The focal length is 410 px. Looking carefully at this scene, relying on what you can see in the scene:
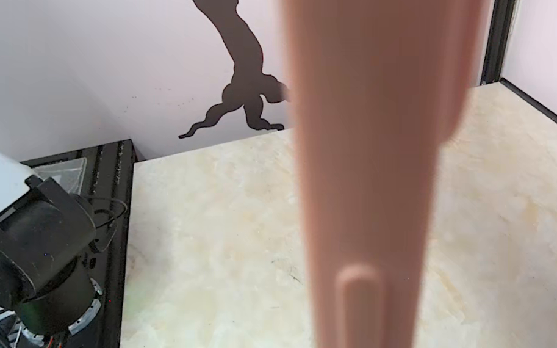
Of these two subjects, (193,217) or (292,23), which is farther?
(193,217)

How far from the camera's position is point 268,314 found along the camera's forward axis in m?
0.466

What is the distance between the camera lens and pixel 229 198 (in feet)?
2.018

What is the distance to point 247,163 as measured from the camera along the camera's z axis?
66.8 cm

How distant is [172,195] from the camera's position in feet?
2.079

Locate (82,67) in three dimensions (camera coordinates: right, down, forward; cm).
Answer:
(-28.4, -15.5, 68.1)

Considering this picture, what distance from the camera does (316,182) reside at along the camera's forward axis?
44mm

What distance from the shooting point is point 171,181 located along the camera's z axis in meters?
0.657

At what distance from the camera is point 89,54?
672 millimetres

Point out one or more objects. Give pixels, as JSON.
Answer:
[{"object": "phone case", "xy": [377, 37]}]

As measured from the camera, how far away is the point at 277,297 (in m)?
0.480

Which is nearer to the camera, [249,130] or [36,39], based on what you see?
[36,39]

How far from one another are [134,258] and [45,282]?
0.147m

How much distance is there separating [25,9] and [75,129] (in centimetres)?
18.3

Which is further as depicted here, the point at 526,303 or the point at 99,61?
the point at 99,61

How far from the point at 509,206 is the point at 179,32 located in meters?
0.556

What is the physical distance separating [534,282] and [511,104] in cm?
39.8

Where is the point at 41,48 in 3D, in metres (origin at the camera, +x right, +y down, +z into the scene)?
(-0.327, -0.172, 0.656)
